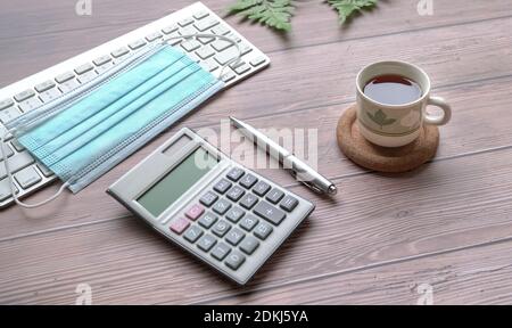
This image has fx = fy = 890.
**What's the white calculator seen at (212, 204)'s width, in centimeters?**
The white calculator seen at (212, 204): about 9.2 cm.

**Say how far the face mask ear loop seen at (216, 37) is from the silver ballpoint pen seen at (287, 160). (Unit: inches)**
I'd say 8.1 in.

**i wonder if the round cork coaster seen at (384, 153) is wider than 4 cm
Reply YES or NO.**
YES

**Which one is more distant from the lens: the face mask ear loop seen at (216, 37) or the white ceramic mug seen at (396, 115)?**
It would be the face mask ear loop.

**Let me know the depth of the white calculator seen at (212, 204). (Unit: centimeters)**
It's about 82.9 cm away.

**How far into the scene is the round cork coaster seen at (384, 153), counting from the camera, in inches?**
34.3 in.

